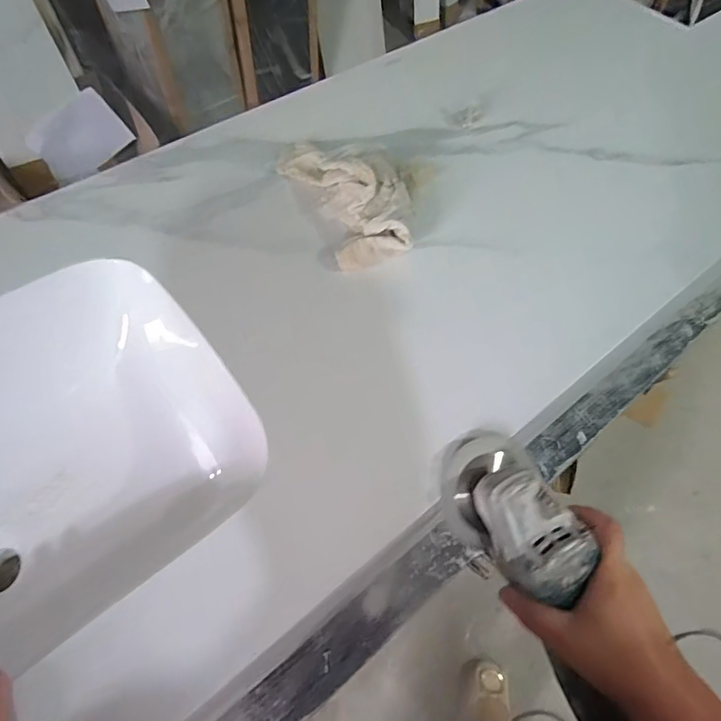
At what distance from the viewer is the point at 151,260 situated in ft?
1.752

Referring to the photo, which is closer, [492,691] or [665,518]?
[492,691]

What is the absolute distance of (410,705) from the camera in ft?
3.584

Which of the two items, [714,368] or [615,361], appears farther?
[714,368]

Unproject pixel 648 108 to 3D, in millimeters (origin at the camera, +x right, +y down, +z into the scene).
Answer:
(544, -474, 944)

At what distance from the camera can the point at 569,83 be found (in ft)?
3.241

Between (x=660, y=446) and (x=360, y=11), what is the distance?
5.935 ft

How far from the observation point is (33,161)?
1.649 metres

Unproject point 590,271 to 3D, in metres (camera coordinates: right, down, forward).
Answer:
(0.267, -0.103, 0.582)

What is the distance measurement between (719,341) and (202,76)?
1919mm

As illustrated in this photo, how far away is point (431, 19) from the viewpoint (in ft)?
7.267

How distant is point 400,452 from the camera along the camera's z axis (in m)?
0.445

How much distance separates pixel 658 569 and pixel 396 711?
0.776 metres

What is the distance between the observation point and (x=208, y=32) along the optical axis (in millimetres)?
1609

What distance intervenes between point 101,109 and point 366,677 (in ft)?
5.812

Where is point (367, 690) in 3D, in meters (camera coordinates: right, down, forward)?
(0.016, 0.737, 1.120)

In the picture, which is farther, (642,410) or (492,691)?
(642,410)

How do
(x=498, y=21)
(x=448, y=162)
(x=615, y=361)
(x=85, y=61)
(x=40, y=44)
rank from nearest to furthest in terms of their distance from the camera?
(x=448, y=162), (x=615, y=361), (x=498, y=21), (x=40, y=44), (x=85, y=61)

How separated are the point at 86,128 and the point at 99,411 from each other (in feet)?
4.552

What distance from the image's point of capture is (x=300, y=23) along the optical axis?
69.03 inches

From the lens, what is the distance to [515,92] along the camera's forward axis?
1.046 meters

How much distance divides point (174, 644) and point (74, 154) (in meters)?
1.696

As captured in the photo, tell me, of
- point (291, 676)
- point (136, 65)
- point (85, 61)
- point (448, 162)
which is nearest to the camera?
point (291, 676)
